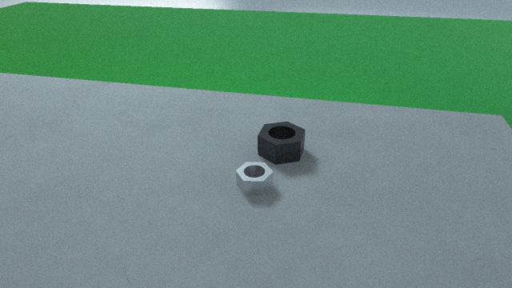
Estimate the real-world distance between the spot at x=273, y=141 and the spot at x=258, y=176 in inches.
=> 1.4
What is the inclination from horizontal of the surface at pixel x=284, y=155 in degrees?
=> 90
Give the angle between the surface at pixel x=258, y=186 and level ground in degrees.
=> 90
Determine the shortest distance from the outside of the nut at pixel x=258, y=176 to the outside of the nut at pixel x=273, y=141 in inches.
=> 0.7
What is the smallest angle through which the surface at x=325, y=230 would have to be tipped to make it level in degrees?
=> 0
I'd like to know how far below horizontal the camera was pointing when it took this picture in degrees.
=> 31
